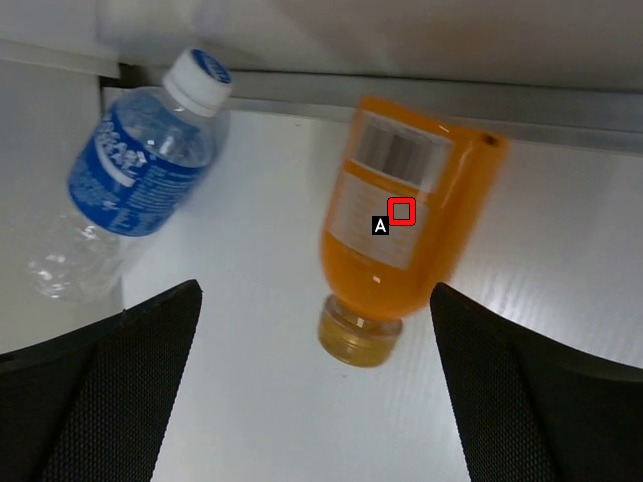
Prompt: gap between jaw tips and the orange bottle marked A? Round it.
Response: 4 centimeters

